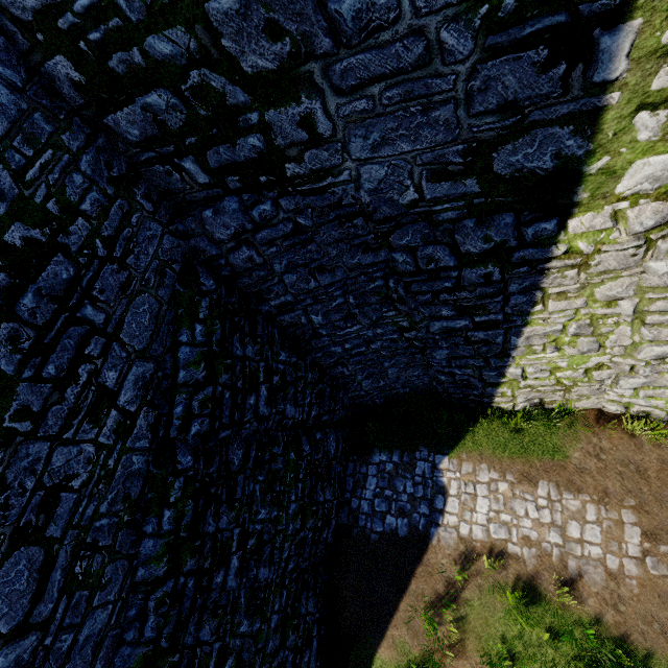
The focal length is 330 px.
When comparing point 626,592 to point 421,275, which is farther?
point 626,592

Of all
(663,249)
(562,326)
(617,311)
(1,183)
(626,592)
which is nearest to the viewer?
(1,183)

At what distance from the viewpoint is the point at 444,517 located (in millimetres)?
8125

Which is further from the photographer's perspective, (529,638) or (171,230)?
(529,638)

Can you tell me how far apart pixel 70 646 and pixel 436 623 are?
6.81 meters

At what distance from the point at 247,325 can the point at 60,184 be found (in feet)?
11.4

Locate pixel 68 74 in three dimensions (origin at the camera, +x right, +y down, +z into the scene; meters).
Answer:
(-3.21, -3.13, 4.04)

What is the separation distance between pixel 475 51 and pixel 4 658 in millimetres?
8089

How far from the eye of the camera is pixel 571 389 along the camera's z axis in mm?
7477

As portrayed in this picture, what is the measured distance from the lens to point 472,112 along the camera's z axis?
3576 mm

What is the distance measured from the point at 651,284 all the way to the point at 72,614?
30.2 feet

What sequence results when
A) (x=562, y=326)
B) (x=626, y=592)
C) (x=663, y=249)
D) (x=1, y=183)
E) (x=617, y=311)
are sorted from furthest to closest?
(x=626, y=592) → (x=562, y=326) → (x=617, y=311) → (x=663, y=249) → (x=1, y=183)

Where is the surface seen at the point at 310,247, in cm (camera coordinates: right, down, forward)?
(-41, -149, 578)

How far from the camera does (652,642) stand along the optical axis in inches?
241

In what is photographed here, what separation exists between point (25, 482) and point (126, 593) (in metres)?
2.48

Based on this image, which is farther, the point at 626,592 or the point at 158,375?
the point at 626,592

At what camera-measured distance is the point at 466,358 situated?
7.47 m

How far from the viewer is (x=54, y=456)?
422cm

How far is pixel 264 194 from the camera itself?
17.0 ft

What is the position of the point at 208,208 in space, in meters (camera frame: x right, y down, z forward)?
(-2.08, -2.08, 5.52)

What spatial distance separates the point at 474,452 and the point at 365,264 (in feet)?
19.0

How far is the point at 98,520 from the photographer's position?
469 cm

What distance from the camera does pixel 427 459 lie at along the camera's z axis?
8.83 meters
